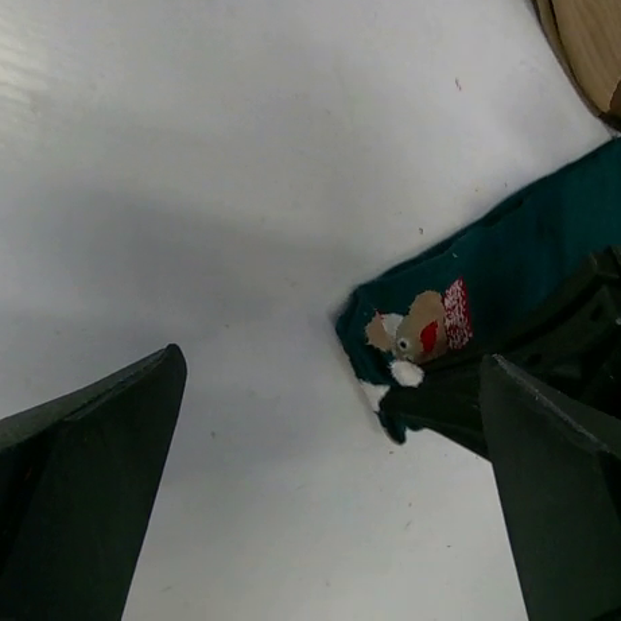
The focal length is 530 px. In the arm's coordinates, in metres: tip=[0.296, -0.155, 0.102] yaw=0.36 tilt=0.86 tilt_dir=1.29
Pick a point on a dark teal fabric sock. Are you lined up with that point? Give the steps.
Dark teal fabric sock: at (447, 301)
Spot straight below the gripper: (215, 300)
Offset right in the picture ≈ 0.117 m
Offset up in the picture ≈ -0.011 m
Picture right, in the arm's axes = (cos(yaw), sin(yaw)) = (cos(0.36), sin(0.36)) = (0.936, 0.352)
Picture up, in the arm's axes = (-sin(yaw), cos(yaw)) = (-0.352, 0.936)
Move = offset right × picture right + offset up × picture up = 0.117 × (0.936, 0.352) + (-0.011) × (-0.352, 0.936) = (0.113, 0.031) m
New position = tip + move = (0.296, -0.155) + (0.113, 0.031) = (0.409, -0.124) m
Distance to move = √(0.113² + 0.031²) = 0.117 m
Lined up (within 0.02 m)? 0.117 ≥ 0.02, so no
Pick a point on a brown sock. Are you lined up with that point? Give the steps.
Brown sock: at (600, 24)
Spot straight below the gripper: (215, 300)
Offset right in the picture ≈ 0.224 m
Offset up in the picture ≈ 0.137 m
Picture right, in the arm's axes = (cos(yaw), sin(yaw)) = (cos(0.36), sin(0.36)) = (0.936, 0.352)
Picture up, in the arm's axes = (-sin(yaw), cos(yaw)) = (-0.352, 0.936)
Move = offset right × picture right + offset up × picture up = 0.224 × (0.936, 0.352) + 0.137 × (-0.352, 0.936) = (0.161, 0.207) m
New position = tip + move = (0.296, -0.155) + (0.161, 0.207) = (0.457, 0.052) m
Distance to move = √(0.161² + 0.207²) = 0.262 m
Lined up (within 0.02 m)? 0.262 ≥ 0.02, so no
